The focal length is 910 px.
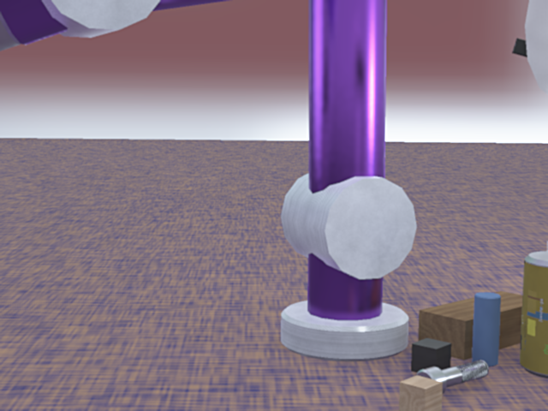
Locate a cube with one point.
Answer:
(431, 354)

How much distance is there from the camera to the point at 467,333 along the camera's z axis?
897 millimetres

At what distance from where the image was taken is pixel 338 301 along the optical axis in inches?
35.75

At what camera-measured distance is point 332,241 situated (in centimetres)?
87.1

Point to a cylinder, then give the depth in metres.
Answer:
(486,328), 0.873 metres

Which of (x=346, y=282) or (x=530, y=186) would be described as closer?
(x=346, y=282)

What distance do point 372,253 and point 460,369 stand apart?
0.15 m

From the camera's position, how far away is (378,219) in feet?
2.91

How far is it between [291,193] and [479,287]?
0.41 metres

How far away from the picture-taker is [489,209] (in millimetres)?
2112

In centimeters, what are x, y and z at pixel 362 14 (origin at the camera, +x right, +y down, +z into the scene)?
(8.5, -18.4, 87.4)

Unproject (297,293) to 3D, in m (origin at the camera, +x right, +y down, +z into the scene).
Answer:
(0.031, 0.116, 1.195)

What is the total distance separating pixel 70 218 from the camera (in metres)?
1.88

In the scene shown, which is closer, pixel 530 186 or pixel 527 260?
pixel 527 260

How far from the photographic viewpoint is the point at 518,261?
56.83 inches

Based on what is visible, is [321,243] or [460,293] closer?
[321,243]

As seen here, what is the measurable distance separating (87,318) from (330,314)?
1.003 ft

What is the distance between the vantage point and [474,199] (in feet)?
7.62

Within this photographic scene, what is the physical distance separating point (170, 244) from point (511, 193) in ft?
3.97

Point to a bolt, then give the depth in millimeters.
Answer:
(456, 373), 799 millimeters
